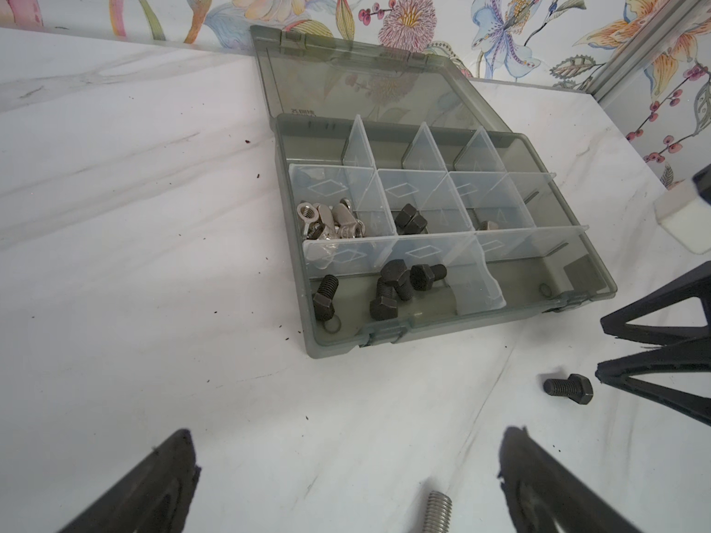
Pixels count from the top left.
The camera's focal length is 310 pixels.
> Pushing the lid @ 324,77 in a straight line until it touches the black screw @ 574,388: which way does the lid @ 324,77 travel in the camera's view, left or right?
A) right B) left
A
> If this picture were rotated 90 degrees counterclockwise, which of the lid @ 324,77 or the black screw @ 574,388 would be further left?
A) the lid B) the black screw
A
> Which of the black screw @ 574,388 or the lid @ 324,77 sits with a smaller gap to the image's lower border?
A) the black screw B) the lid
A
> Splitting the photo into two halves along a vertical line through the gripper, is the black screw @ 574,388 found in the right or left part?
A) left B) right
B
